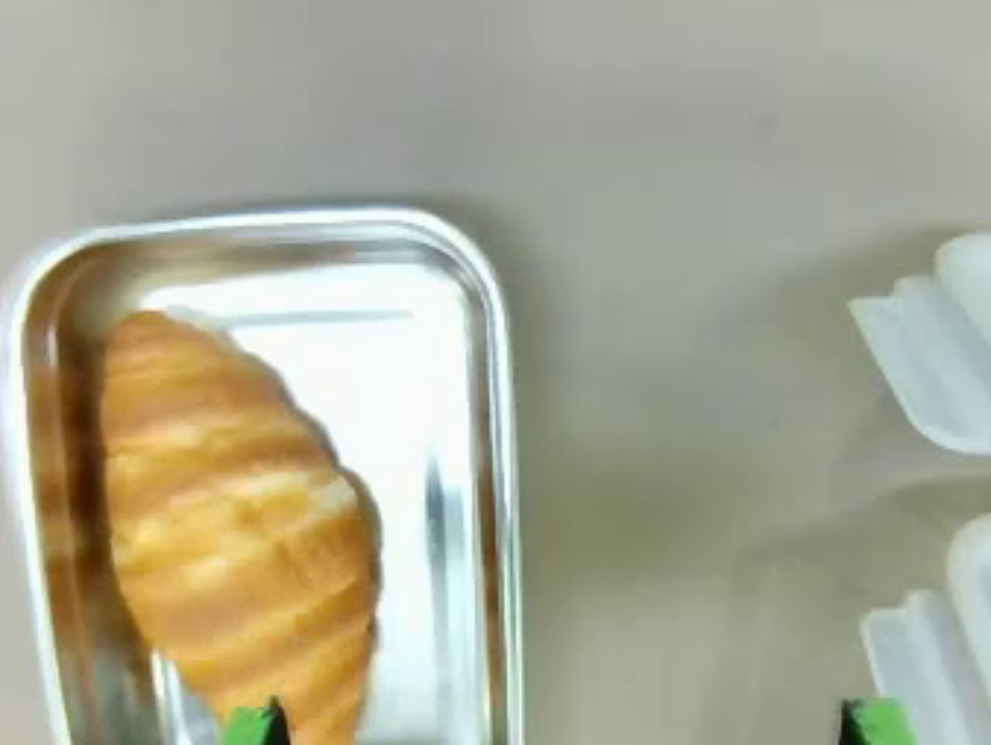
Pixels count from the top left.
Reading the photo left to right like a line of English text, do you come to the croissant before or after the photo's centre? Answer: before
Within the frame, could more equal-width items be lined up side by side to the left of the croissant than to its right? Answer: no
